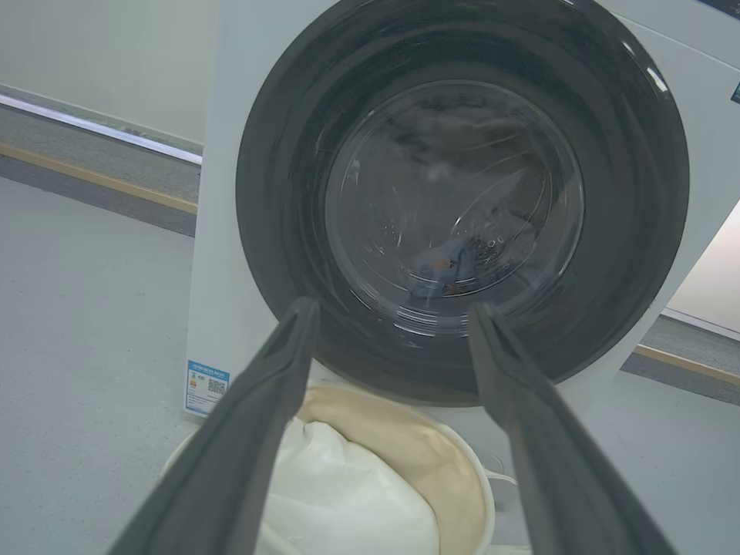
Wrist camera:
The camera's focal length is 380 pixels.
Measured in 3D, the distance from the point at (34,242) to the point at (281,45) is 107.4 cm.
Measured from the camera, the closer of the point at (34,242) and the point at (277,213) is the point at (277,213).
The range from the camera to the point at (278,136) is 39.6 cm.
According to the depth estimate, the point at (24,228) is 110.0 cm from the camera.
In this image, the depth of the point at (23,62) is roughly 144.4 cm.
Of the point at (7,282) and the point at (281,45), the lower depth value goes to the point at (281,45).
